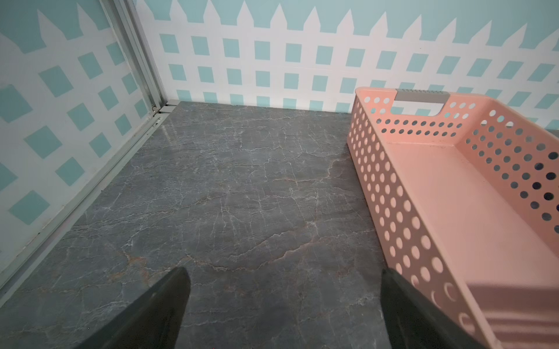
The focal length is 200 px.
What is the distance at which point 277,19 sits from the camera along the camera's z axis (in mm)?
346

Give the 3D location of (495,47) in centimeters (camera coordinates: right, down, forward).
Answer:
(39.0, -20.7, 35.6)

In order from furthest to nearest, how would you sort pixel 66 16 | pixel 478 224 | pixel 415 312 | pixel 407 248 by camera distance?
1. pixel 66 16
2. pixel 478 224
3. pixel 407 248
4. pixel 415 312

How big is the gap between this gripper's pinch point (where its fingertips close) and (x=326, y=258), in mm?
121

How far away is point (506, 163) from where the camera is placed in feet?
0.863

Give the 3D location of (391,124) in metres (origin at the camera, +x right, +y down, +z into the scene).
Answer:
(0.175, -0.066, 0.317)

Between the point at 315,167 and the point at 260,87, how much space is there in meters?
0.233

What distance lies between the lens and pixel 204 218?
0.742 feet

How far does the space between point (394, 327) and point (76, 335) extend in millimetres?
227

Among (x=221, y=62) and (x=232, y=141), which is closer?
(x=232, y=141)

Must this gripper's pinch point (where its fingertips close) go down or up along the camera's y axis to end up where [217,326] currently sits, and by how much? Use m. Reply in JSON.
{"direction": "down", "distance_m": 0.070}

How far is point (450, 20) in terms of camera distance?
13.17 inches

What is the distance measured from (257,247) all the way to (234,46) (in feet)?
1.152

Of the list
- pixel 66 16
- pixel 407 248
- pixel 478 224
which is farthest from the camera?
pixel 66 16

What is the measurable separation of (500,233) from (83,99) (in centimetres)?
59.0

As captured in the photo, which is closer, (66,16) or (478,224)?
(478,224)

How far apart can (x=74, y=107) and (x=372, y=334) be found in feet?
1.491

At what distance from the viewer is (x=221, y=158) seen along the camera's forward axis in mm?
296

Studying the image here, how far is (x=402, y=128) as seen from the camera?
0.322 m

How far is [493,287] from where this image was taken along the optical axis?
0.186 metres

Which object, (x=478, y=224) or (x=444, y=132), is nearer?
(x=478, y=224)

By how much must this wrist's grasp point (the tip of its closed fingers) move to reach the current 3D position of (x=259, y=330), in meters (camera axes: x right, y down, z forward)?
(-0.019, 0.072, 0.065)

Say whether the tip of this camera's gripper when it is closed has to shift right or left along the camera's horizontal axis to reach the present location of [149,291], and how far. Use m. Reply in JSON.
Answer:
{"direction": "left", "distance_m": 0.050}

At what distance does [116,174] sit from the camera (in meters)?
0.265

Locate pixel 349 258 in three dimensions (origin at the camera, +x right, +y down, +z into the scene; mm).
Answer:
(68, 87, 202)

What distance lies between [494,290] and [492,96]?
417 millimetres

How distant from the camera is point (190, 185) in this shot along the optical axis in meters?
0.257
